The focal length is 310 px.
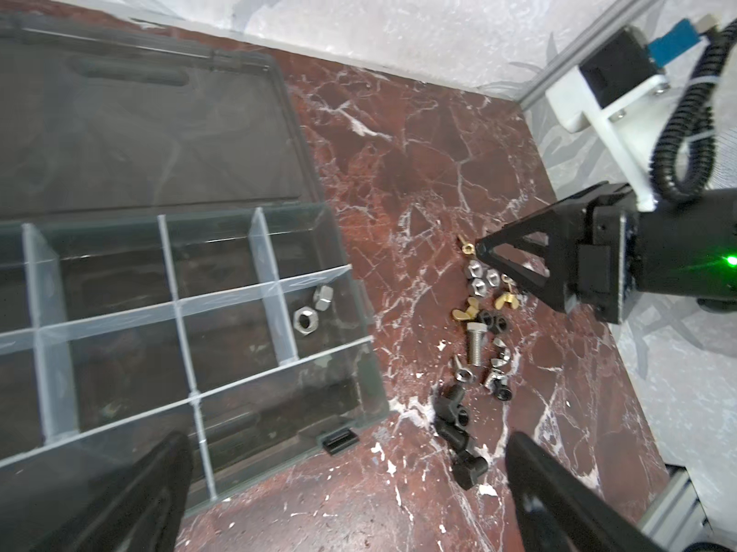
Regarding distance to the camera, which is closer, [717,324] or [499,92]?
[717,324]

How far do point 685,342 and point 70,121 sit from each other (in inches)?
34.90

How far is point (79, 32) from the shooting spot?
276 millimetres

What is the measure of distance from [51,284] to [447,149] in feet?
1.652

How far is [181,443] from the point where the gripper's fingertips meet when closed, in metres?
0.049

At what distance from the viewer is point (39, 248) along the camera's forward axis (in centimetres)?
19.2

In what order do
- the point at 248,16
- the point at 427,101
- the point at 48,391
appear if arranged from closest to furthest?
1. the point at 48,391
2. the point at 248,16
3. the point at 427,101

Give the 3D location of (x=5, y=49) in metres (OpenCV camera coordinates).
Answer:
(-0.309, -0.180, 0.245)

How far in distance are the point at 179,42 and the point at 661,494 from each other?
35.67 inches

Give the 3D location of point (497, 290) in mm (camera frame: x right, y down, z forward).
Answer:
(190, 20, 473)

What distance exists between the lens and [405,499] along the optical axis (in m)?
0.314

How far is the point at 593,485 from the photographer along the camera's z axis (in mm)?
455

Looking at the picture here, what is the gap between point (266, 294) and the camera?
279 millimetres

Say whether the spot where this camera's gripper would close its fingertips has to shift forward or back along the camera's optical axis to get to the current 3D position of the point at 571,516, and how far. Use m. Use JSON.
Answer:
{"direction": "back", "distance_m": 0.023}

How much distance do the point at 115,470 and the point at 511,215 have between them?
586 mm

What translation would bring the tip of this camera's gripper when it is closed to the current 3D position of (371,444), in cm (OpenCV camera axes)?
(0.8, 10.7, 21.8)

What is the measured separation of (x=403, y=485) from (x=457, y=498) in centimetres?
7.2

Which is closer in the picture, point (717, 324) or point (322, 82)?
point (322, 82)

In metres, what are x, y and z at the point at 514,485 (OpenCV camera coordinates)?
(0.043, 0.058, 0.094)

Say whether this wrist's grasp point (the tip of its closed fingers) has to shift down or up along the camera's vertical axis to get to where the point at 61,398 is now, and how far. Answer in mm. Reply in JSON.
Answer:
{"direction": "down", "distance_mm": 21}

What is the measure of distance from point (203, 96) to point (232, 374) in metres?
0.274

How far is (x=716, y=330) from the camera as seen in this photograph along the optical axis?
0.531 metres

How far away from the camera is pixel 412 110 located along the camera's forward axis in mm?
493

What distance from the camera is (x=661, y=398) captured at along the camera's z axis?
59.6 centimetres

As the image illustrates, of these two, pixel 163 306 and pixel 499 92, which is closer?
pixel 163 306

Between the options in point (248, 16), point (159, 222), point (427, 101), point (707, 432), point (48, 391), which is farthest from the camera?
point (707, 432)

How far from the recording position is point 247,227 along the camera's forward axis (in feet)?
0.951
